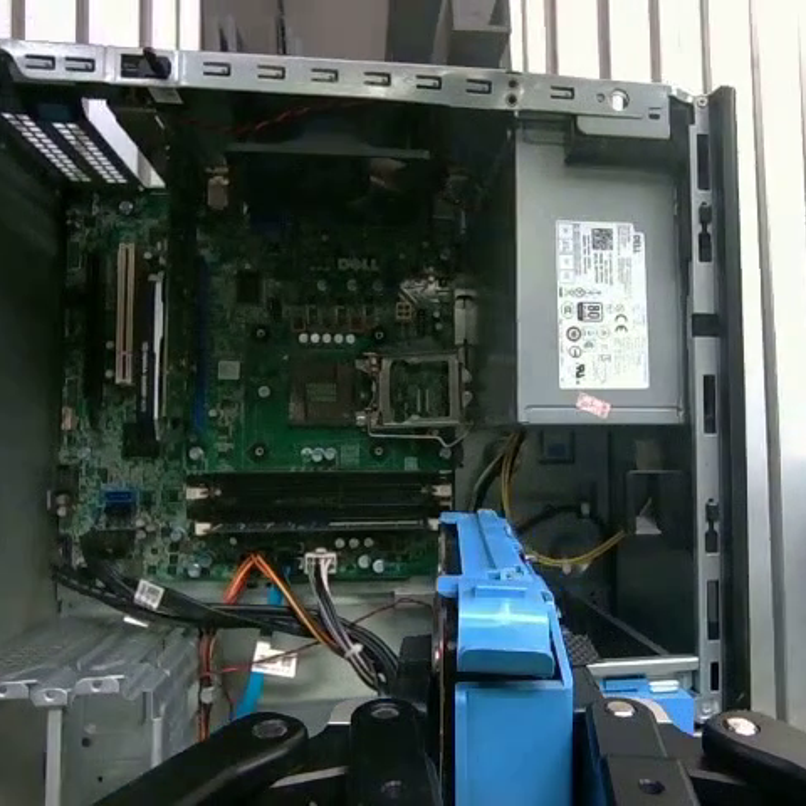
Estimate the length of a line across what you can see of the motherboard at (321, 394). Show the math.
Real size ≈ 24.7 cm
Edge pixels: (64, 381), (468, 402)
Size in the image = √((468 − 64)² + (402 − 381)²) = 405 px
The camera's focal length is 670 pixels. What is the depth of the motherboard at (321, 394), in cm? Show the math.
Distance = focal length × real size / size in the image = 670 × 24.7 / 405 = 40.9 cm
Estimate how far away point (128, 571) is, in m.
0.400
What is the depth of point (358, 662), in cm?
36.3
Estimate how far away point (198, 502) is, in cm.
40.0
